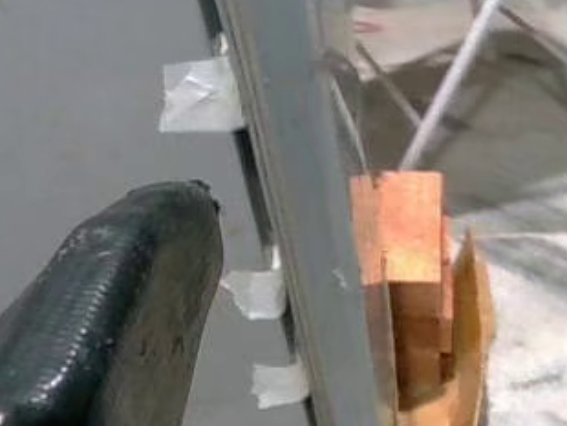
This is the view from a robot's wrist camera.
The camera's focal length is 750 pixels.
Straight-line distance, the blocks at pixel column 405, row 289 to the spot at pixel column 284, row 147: 0.555m.
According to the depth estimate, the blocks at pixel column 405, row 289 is 0.851m from the camera.
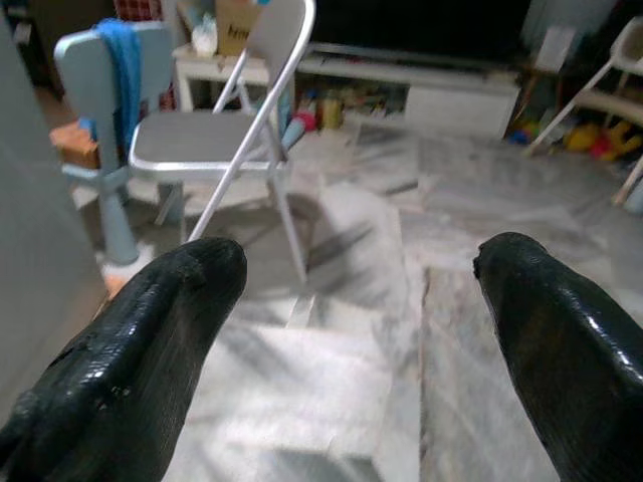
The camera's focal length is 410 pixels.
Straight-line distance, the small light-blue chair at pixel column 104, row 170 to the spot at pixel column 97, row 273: 0.408m.
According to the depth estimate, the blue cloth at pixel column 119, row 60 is 0.983m from the camera.
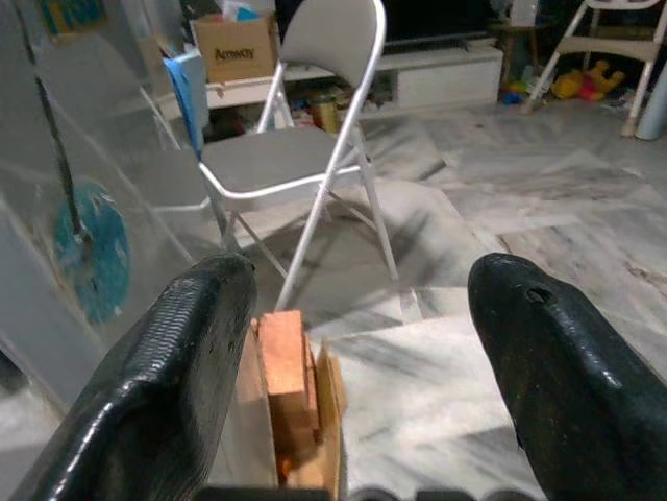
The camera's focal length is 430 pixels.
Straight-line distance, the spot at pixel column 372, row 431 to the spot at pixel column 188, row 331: 0.897m.
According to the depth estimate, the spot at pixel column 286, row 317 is 0.882m from the camera.
